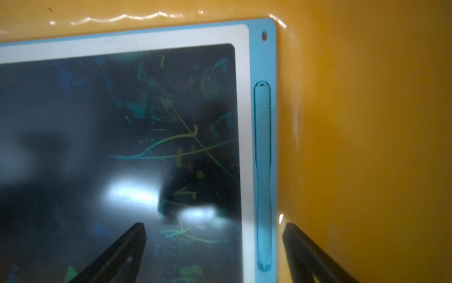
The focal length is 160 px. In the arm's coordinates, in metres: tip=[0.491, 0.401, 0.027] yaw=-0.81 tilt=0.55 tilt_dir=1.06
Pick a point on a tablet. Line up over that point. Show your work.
Tablet: pixel (139, 126)
Going straight down, the gripper lands at: (220, 227)
Offset right in the picture ~ -0.049 m
Offset up in the picture ~ 0.059 m
Picture right, in the arm's axes = (cos(yaw), sin(yaw)) = (cos(-0.81), sin(-0.81)) = (0.689, -0.724)
Picture up, in the arm's axes = (-sin(yaw), cos(yaw)) = (0.724, 0.689)
Move = offset right * picture right + offset up * picture up = -0.049 * (0.689, -0.724) + 0.059 * (0.724, 0.689) = (0.009, 0.076) m
Goal = tip + move = (0.491, 0.401) + (0.009, 0.076) = (0.500, 0.477) m
Distance to move = sqrt(0.009**2 + 0.076**2) = 0.077 m
Lined up before the move (within 0.02 m)? 0.077 >= 0.02, so no
